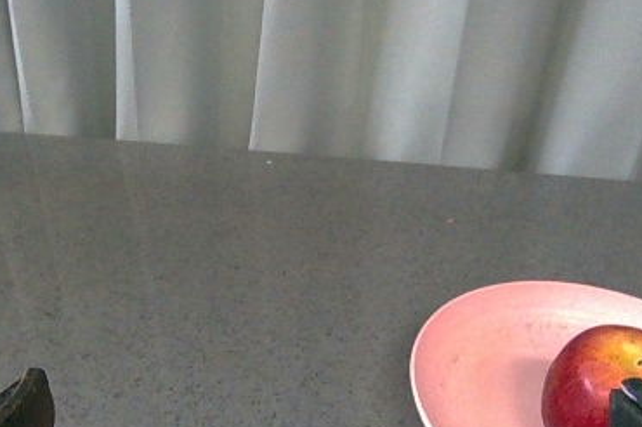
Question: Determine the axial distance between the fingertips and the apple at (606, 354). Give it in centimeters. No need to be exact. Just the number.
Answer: 21

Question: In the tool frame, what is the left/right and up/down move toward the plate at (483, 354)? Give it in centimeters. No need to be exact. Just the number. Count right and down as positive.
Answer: [14, 23]

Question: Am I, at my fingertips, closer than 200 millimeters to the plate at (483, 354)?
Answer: nope

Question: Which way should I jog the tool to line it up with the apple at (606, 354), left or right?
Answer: right

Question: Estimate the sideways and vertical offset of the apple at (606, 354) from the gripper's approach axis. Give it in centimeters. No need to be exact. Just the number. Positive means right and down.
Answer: [18, 16]

